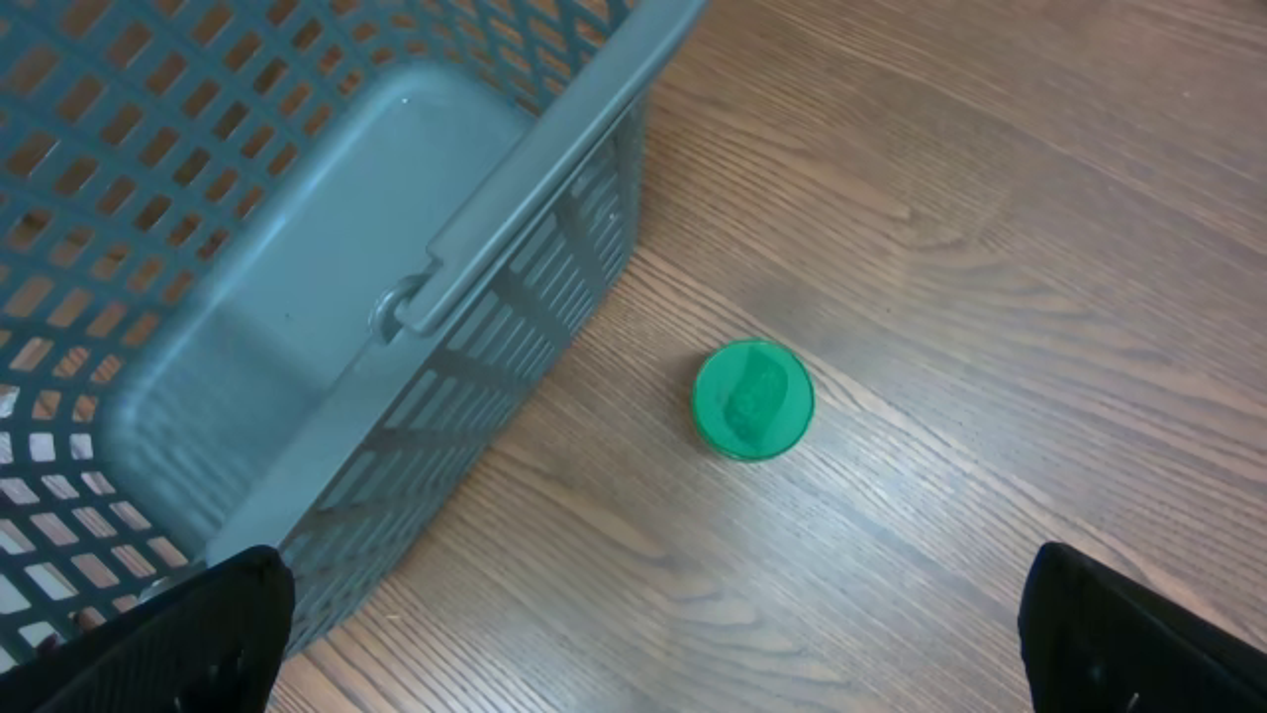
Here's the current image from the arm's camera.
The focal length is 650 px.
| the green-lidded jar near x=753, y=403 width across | 7 cm |
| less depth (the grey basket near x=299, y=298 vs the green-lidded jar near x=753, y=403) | The green-lidded jar |
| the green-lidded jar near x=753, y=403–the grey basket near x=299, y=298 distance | 31 cm |
